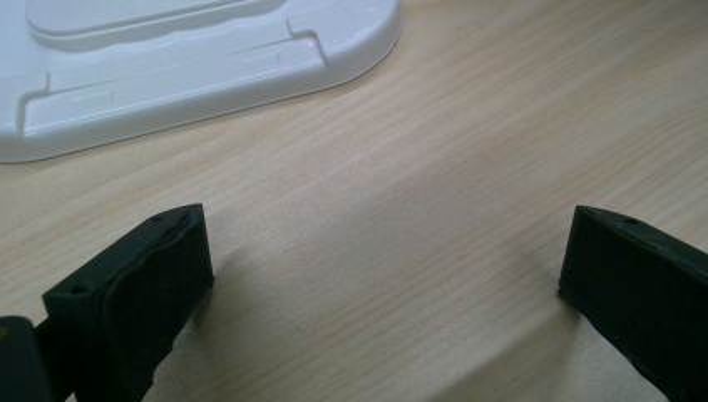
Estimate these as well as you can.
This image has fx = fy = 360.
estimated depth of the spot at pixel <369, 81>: 5 inches
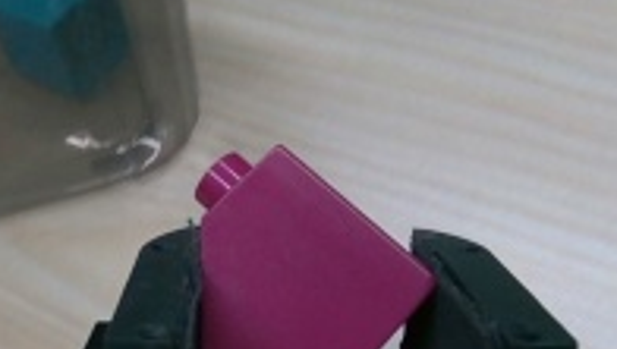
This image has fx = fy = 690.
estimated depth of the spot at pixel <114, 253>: 8 inches
